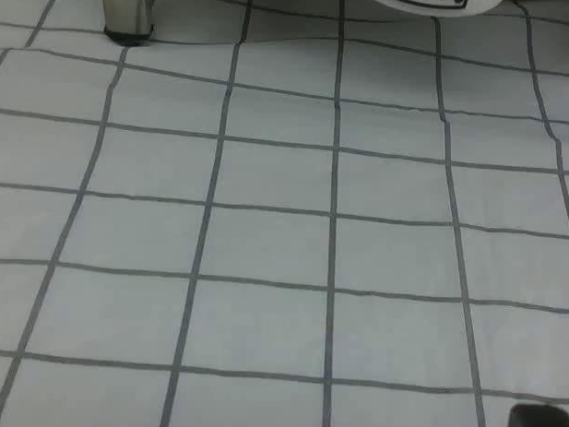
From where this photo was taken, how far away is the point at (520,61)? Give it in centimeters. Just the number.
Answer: 47.6
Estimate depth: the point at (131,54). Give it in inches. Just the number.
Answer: 17.7
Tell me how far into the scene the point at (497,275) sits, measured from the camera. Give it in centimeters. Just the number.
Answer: 34.5
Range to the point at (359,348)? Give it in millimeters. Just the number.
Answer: 309
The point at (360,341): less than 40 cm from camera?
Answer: Yes.
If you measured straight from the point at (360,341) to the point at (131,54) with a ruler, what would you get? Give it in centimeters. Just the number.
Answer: 21.9
